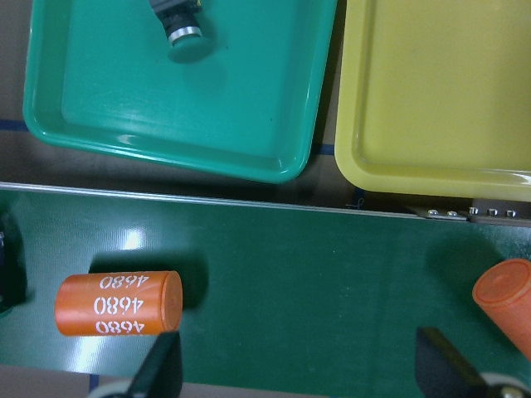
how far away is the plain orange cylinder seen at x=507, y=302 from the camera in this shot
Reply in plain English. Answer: Its depth is about 246mm.
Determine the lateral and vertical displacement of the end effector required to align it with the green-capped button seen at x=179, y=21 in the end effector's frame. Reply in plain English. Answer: You'd move 83mm left and 183mm up.
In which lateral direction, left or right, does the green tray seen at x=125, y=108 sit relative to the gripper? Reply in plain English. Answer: For the green tray seen at x=125, y=108, it's left.
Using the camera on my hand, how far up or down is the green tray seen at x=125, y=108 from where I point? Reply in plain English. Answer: Target offset 119mm up.
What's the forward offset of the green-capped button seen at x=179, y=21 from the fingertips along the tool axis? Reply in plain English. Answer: Something like 173mm.
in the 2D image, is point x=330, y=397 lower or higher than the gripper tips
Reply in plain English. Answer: Point x=330, y=397 is lower in the 2D image.
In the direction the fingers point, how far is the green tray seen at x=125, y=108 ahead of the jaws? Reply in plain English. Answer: Around 205mm to go.
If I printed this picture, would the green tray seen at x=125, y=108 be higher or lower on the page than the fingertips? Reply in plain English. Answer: The green tray seen at x=125, y=108 is higher in the picture.
